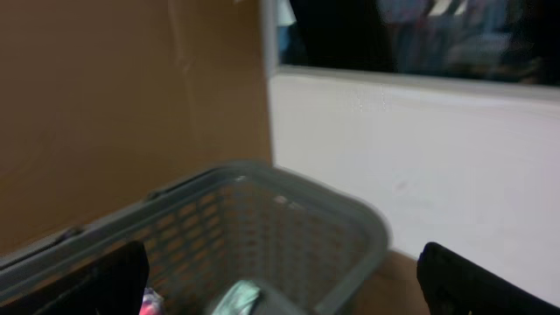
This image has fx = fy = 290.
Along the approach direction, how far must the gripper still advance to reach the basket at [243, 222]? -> approximately 33cm
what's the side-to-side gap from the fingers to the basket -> 7cm left
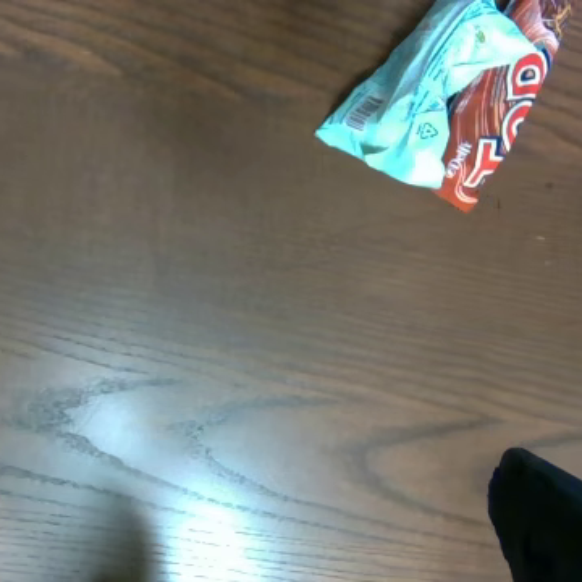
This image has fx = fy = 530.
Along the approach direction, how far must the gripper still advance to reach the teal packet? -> approximately 23cm
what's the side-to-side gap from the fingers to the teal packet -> 8cm right
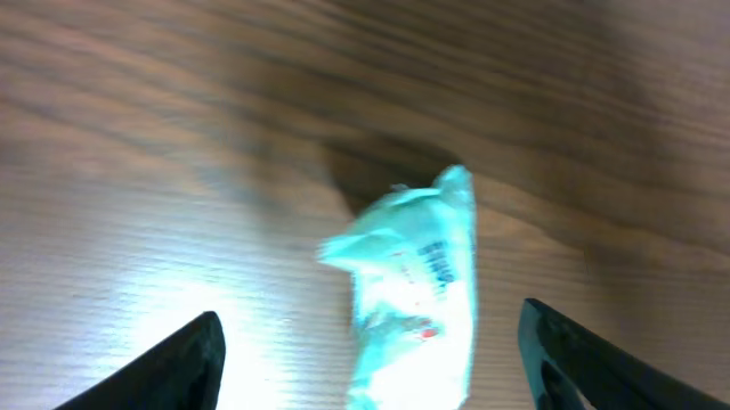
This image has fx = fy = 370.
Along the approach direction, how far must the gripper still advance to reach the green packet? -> approximately 5cm
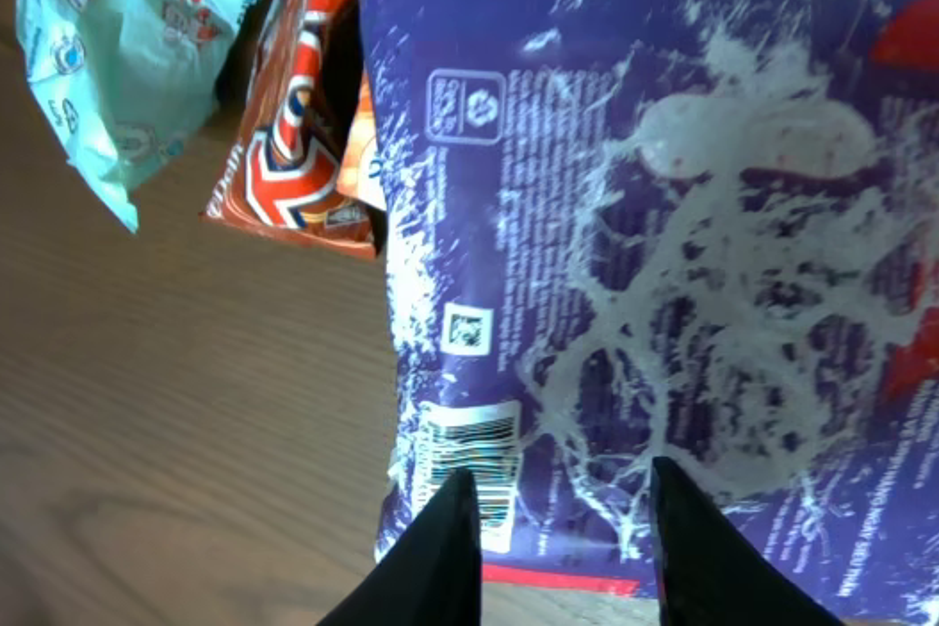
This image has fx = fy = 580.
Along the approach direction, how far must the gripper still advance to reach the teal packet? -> approximately 9cm
